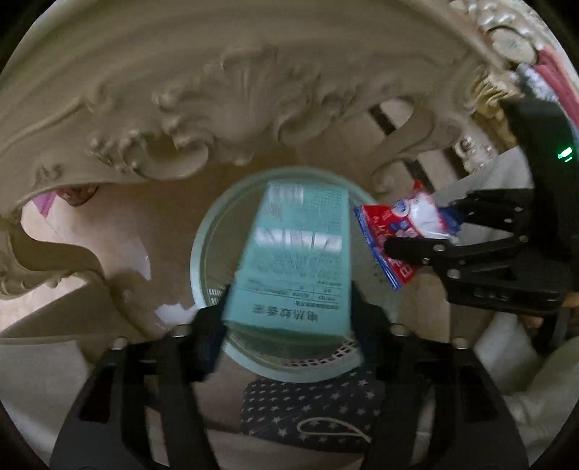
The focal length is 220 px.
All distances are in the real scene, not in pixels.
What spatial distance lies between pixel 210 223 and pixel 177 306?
274mm

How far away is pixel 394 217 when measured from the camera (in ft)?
0.470

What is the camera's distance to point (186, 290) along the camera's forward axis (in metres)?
0.402

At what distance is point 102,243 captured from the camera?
385mm

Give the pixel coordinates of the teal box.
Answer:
(296, 260)

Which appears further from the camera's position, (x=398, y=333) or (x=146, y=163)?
(x=146, y=163)

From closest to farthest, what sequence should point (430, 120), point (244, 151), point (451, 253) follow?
point (451, 253)
point (244, 151)
point (430, 120)

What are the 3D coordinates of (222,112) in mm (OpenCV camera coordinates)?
(-47, -85, 134)

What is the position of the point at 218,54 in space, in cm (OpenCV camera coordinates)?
(-3.9, -9.9, 8.7)

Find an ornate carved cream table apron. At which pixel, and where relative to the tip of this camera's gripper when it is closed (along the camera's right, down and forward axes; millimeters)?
[203, 90], offset (-54, -125, -20)

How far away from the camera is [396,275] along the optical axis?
0.133 metres

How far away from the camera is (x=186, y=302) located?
39.5cm

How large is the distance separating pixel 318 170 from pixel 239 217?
0.373 ft

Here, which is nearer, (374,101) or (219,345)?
(219,345)

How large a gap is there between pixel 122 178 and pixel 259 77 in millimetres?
136

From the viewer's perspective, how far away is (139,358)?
2.48 inches

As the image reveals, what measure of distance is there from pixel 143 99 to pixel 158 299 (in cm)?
39.9

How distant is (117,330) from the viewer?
0.868 feet

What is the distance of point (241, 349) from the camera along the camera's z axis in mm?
188

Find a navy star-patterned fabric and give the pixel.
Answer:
(311, 409)
